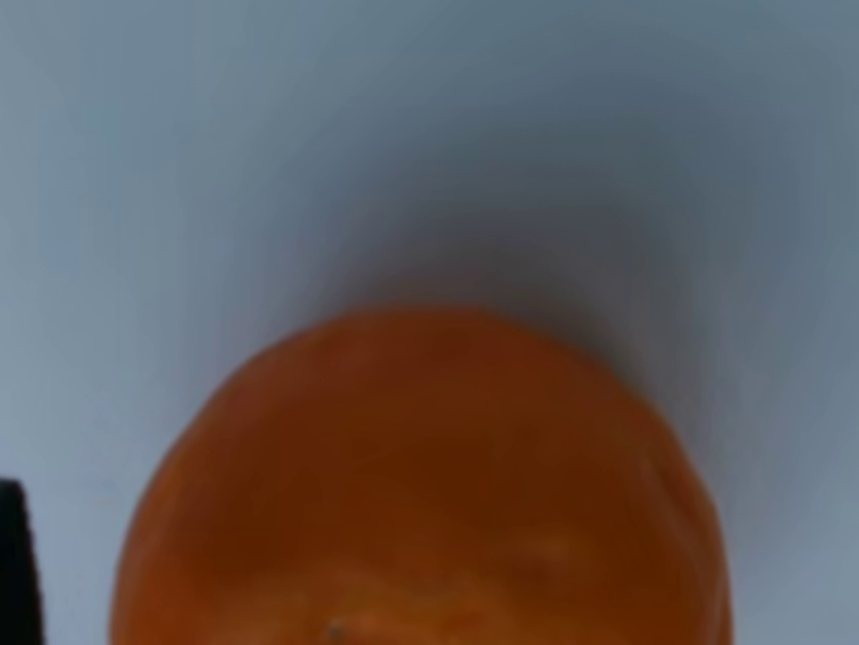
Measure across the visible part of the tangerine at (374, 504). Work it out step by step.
Physical size ≈ 6.9 cm
Edge pixels: (140, 504), (712, 504)
Size in pixels = 712 − 140 = 572 px
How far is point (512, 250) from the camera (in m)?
0.173
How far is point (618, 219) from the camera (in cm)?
17.1
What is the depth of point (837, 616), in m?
0.185
